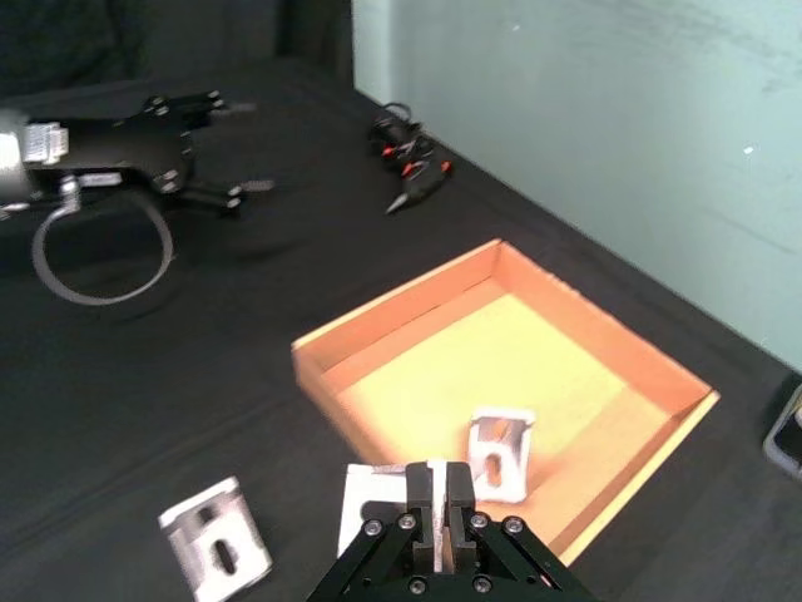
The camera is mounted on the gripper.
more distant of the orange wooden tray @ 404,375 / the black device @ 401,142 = The black device.
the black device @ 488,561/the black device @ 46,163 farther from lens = The black device @ 46,163.
